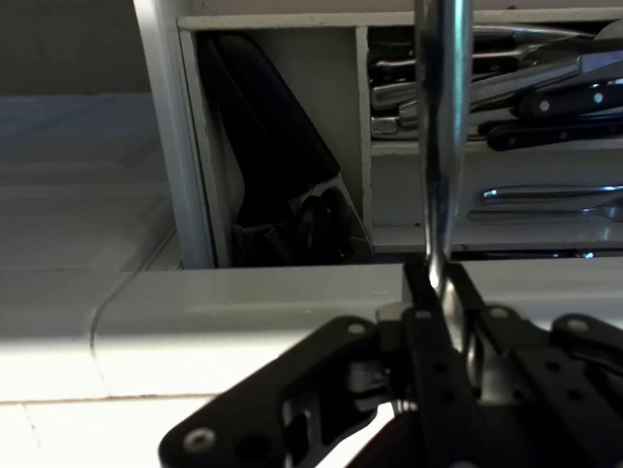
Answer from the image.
- the spot at pixel [32, 33] depth estimate: 102 centimetres
- distance from camera to the spot at pixel [12, 143]: 60 centimetres
- the drawer at [365, 123] depth estimate: 32 centimetres
- viewer distance to the spot at pixel [233, 159]: 37 centimetres
- the spot at pixel [60, 23] distance to camera: 100 centimetres
- depth of the spot at pixel [547, 96]: 30 centimetres
